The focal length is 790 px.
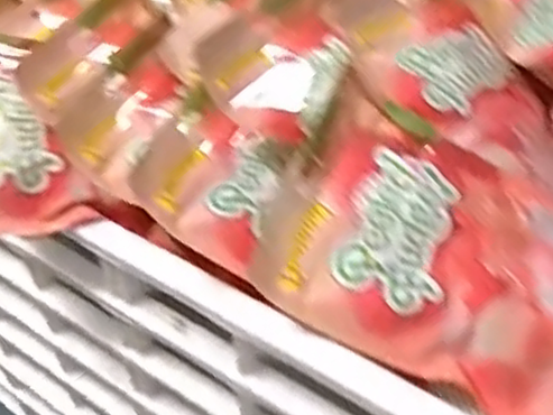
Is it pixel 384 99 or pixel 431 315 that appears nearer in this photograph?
pixel 431 315

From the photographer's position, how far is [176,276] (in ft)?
1.562

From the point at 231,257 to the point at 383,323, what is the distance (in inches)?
3.58

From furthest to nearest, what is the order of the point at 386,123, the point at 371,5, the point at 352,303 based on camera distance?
the point at 371,5 → the point at 386,123 → the point at 352,303

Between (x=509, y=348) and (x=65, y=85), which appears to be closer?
(x=509, y=348)

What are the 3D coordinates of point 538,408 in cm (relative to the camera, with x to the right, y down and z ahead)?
(14.5, 11.2, 46.6)

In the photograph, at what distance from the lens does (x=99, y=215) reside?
1.658 feet

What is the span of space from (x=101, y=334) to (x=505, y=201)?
311 millimetres

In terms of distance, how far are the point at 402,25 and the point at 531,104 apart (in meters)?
0.101

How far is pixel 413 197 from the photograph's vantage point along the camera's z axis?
474 millimetres

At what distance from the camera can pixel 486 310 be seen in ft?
1.524

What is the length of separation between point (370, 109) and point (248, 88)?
0.249 feet

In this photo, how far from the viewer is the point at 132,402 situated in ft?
2.179

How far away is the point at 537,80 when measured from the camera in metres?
0.571

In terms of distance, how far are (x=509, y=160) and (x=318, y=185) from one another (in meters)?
0.138

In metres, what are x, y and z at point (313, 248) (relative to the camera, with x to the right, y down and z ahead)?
(0.020, 0.023, 0.453)

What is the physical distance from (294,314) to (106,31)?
0.859 ft

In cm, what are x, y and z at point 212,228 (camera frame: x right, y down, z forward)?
(-3.7, 1.2, 45.9)

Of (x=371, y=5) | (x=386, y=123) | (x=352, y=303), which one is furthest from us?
(x=371, y=5)

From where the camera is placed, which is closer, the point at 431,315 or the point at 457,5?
the point at 431,315

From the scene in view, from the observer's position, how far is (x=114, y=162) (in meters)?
0.465

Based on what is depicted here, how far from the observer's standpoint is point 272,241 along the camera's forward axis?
43.0 cm

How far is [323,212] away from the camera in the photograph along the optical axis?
0.461 metres
